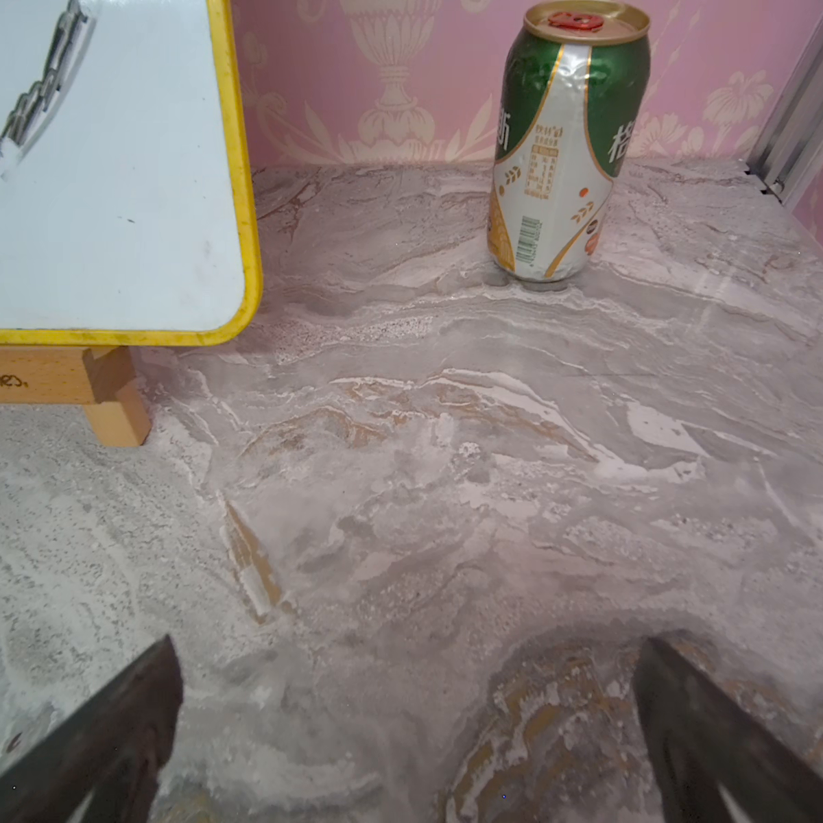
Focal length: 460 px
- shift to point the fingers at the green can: right by 2.9 in; up by 3.7 in
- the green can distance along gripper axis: 7.0 in
